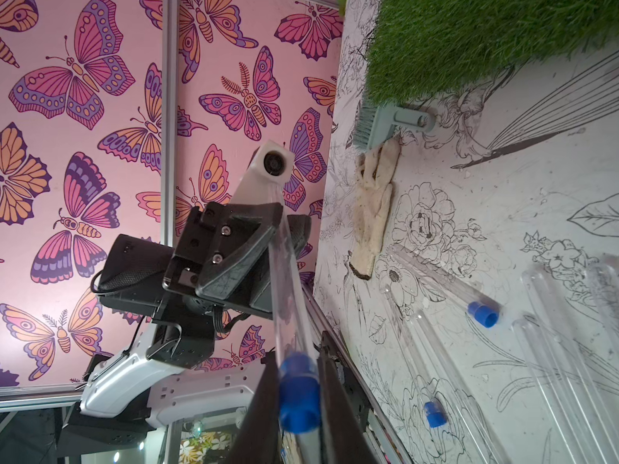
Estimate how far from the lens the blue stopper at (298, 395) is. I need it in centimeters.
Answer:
Roughly 8.1 cm
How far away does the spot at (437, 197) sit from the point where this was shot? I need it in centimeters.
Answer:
Roughly 31.1 cm
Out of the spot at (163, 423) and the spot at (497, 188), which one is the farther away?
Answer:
The spot at (163, 423)
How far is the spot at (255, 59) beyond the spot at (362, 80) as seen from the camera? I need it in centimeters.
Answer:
Roughly 14.8 cm
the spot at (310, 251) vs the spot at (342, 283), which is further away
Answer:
The spot at (310, 251)
